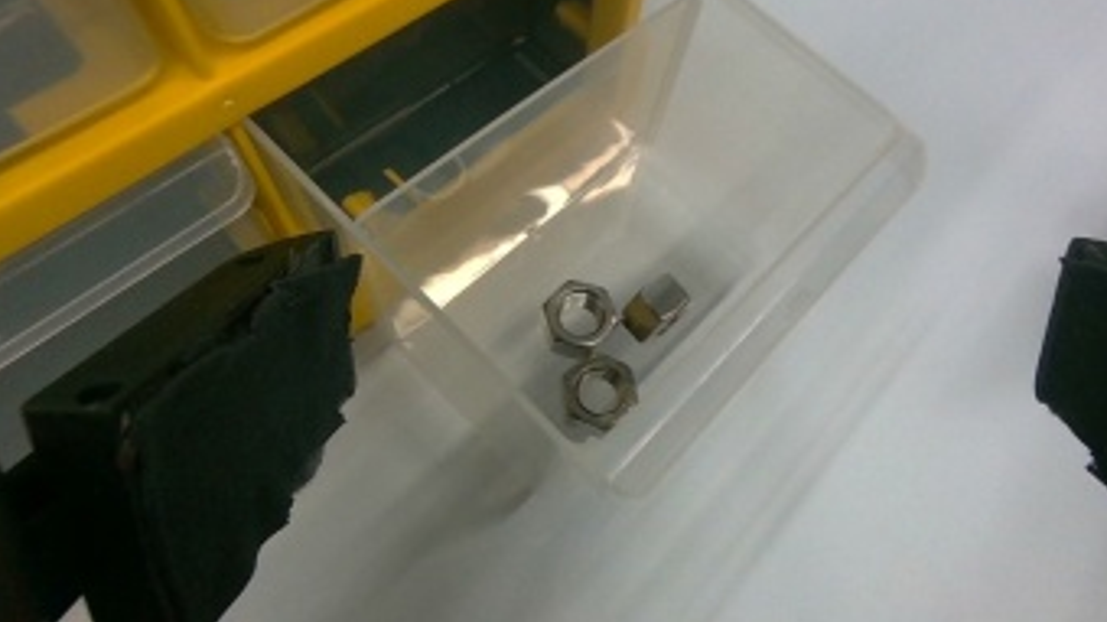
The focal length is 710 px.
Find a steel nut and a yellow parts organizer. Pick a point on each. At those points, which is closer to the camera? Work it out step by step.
Steel nut: pixel (656, 307), depth ≈ 23.8 cm
Yellow parts organizer: pixel (40, 183), depth ≈ 12.2 cm
Comparison: 12.2 < 23.8
Closer to the camera: yellow parts organizer
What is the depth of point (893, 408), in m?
0.249
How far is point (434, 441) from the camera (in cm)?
22.2
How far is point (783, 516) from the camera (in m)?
0.226
